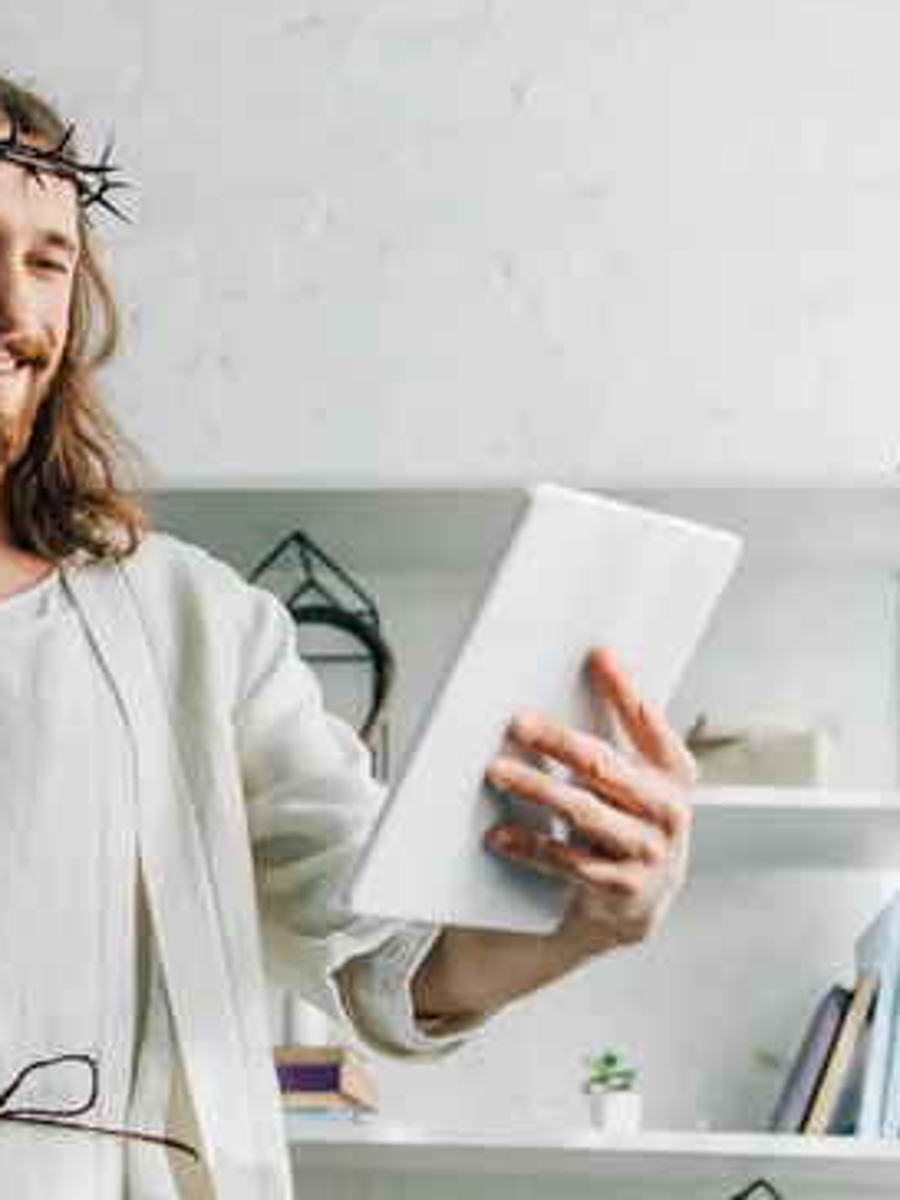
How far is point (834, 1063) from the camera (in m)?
2.744
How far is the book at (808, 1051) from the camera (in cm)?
277.9
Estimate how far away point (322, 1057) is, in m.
2.703
